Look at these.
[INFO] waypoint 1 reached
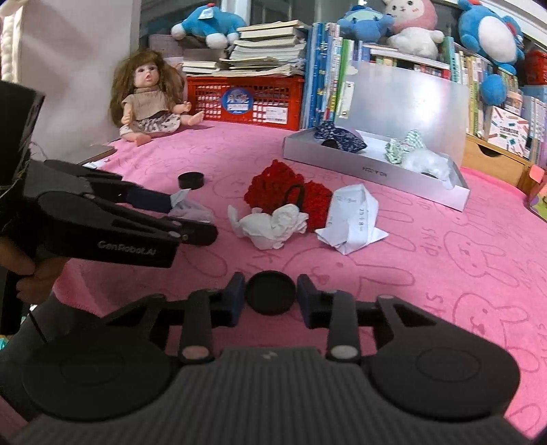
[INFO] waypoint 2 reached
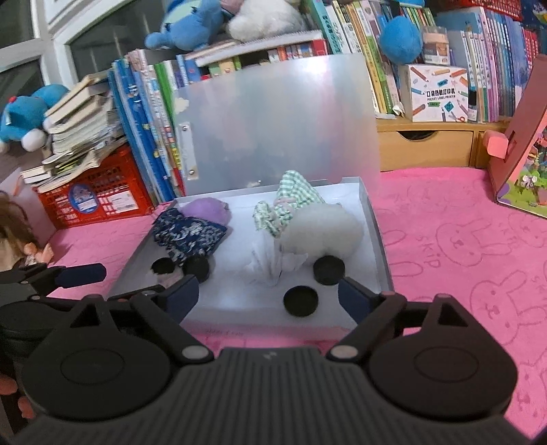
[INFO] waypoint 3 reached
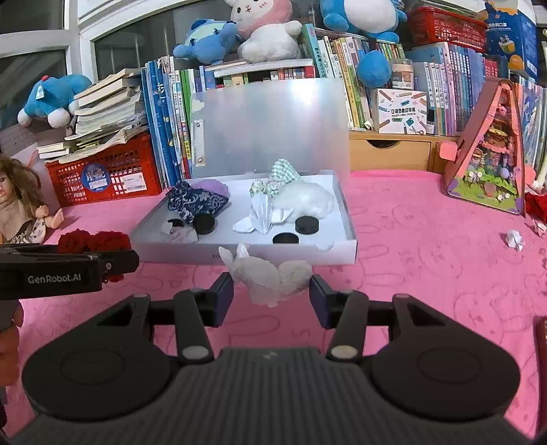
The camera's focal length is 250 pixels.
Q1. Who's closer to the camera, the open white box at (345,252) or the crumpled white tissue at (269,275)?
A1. crumpled white tissue

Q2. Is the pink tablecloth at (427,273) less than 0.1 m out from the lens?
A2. no

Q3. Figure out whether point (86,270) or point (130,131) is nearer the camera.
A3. point (86,270)

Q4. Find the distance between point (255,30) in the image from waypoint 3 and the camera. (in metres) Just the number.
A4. 0.476

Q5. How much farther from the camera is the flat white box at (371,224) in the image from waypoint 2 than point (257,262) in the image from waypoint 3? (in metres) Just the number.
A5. 0.140

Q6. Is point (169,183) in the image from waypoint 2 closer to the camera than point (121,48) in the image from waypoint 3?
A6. yes

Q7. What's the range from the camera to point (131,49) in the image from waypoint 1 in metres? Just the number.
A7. 0.479

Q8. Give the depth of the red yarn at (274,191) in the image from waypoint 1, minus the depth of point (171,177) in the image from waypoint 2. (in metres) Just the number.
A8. -0.214

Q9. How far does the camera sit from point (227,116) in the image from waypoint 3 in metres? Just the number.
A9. 0.482

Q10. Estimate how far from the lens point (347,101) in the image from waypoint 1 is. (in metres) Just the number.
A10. 0.549

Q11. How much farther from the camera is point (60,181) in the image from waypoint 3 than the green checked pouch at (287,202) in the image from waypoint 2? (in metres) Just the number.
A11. 0.223

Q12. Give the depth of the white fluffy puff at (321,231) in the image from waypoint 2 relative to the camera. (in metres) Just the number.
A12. 0.267

